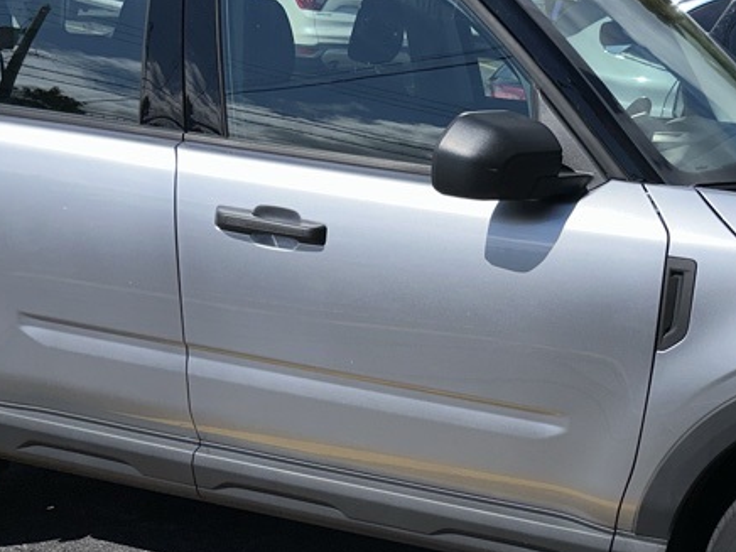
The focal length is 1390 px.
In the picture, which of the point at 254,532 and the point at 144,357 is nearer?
the point at 144,357

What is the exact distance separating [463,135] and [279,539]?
1768mm

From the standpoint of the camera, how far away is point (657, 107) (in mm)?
3346

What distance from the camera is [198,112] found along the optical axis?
349cm

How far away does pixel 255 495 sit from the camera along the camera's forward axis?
11.6ft

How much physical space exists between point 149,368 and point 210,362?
0.19m

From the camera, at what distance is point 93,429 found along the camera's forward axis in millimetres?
3732

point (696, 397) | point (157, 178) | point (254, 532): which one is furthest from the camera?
point (254, 532)

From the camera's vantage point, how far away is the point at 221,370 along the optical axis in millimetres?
3470

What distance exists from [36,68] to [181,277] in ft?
2.39

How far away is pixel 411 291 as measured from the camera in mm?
3152

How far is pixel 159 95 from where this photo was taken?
3.54m

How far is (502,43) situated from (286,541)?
5.83 feet

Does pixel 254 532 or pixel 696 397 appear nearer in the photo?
pixel 696 397

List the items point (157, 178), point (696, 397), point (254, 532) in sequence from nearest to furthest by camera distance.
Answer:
point (696, 397)
point (157, 178)
point (254, 532)

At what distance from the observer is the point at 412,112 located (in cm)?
328

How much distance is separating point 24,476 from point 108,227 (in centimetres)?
157

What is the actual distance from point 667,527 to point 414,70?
3.97 ft

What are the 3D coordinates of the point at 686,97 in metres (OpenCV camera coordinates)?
(0.80, -0.45, 3.49)

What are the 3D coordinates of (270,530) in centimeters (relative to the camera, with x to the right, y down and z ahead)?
(-30, 79, 430)

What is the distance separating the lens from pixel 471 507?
10.7ft

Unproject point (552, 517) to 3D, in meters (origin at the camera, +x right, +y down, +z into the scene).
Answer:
(0.43, 0.56, 3.17)

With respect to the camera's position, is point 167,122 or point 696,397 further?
point 167,122
